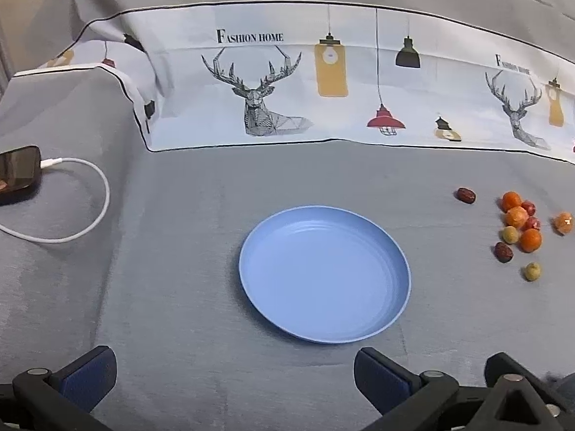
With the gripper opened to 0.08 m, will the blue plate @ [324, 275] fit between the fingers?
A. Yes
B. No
B
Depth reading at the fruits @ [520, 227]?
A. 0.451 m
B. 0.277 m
A
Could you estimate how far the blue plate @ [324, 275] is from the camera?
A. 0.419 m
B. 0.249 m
A
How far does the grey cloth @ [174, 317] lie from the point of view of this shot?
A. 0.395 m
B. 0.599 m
A
